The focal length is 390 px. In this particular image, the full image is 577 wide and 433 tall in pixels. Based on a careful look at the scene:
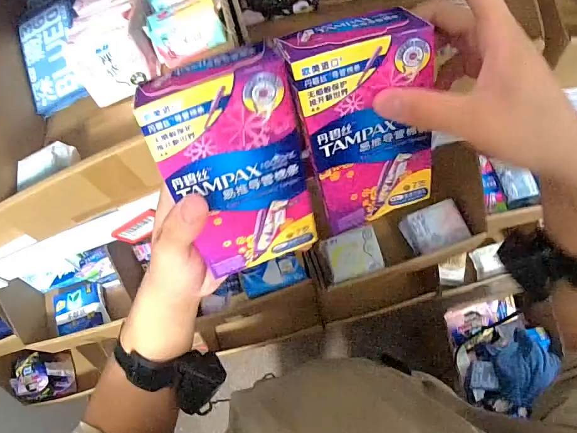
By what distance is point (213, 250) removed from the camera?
0.257 metres

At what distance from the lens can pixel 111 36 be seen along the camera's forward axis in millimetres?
386

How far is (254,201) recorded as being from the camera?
0.239 m

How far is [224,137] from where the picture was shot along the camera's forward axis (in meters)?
0.204

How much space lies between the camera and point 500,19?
16.3 centimetres

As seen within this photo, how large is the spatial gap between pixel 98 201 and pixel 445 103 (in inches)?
14.15

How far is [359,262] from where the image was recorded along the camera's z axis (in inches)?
25.52

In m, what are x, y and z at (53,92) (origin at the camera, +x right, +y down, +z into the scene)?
(-0.334, -0.174, 0.449)

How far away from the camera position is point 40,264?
664 mm

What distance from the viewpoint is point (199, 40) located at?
461mm

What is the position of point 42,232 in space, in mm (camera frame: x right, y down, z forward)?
(-298, 14, 398)

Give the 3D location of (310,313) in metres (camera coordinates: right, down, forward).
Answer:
(0.050, 0.237, 0.925)

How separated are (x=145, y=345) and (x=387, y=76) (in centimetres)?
27.6

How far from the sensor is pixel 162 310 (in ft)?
0.926

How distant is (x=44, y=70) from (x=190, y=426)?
58.55 inches
